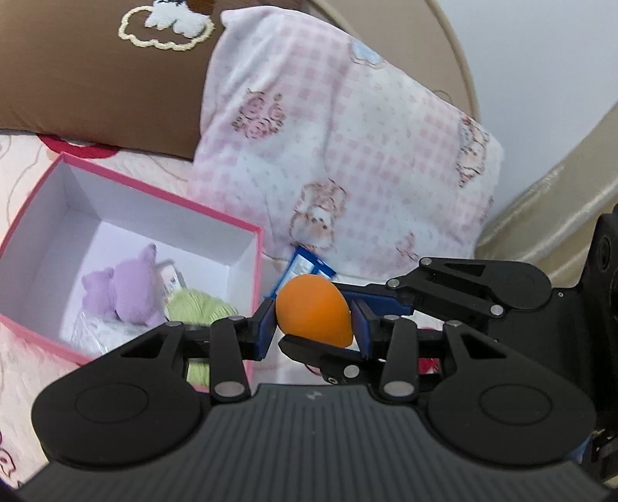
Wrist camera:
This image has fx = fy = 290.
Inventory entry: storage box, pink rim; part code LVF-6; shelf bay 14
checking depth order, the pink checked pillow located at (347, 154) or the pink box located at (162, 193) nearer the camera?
the pink box
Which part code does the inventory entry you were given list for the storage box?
LVF-6
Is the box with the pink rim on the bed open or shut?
Open
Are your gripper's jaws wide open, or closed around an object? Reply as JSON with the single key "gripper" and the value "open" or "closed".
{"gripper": "closed"}
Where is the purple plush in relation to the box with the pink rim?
The purple plush is inside the box with the pink rim.
